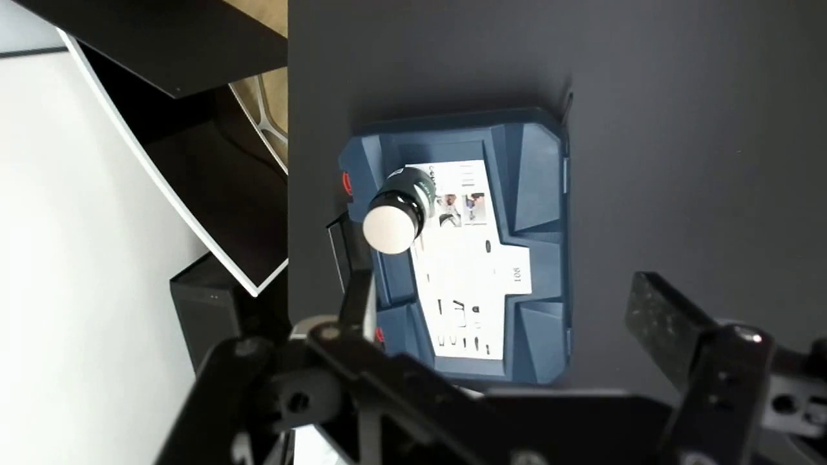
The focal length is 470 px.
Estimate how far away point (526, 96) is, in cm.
58.8
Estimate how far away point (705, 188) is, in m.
0.58
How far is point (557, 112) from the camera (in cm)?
58.7
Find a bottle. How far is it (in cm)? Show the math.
Location: (400, 207)
Edges: (376, 193), (423, 227)
Apparent size = √((423 − 376)² + (227 − 193)²) = 58 px
True size ≈ 6.0 cm
Depth = focal length × true size ÷ apparent size = 470 × 6.0 ÷ 58 = 48.6 cm
